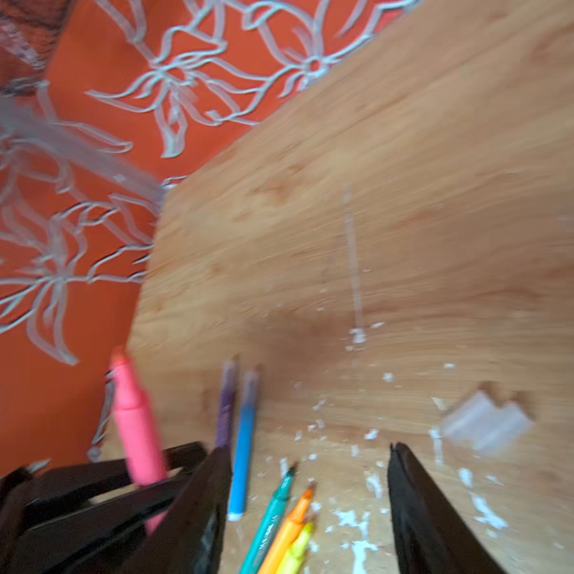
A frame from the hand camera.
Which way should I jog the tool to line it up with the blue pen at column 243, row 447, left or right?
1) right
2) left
2)
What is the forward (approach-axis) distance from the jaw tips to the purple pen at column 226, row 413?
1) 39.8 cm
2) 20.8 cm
2)
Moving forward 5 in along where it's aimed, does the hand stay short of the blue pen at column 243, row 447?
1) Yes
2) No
1)
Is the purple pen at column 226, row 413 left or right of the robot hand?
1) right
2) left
2)
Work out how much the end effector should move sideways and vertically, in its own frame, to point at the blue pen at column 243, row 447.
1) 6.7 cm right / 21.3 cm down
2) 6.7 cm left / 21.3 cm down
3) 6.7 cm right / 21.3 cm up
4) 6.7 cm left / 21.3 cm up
2)
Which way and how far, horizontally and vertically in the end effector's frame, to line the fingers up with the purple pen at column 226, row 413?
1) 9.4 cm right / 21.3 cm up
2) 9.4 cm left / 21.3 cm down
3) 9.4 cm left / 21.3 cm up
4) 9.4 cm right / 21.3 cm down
2)
